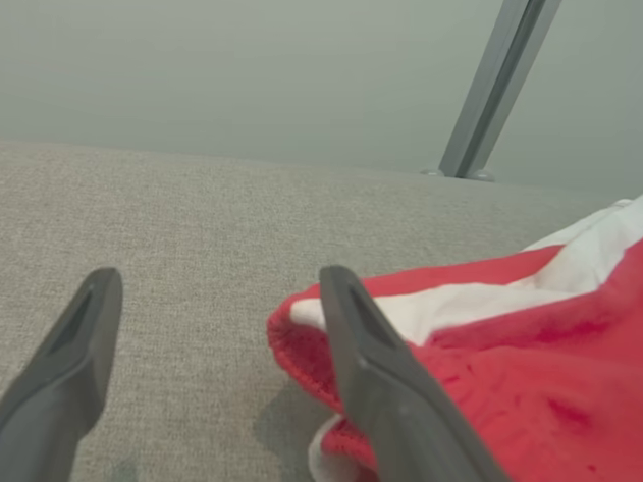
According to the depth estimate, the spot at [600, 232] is 25.9 cm from the camera.
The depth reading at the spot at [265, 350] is 18.3 cm.
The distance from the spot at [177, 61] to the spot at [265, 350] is 46.4 cm.
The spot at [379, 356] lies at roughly 8.4 cm from the camera.
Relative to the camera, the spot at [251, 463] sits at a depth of 14.6 cm.
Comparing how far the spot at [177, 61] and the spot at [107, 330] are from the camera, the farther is the spot at [177, 61].
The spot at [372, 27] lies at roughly 57.2 cm from the camera.
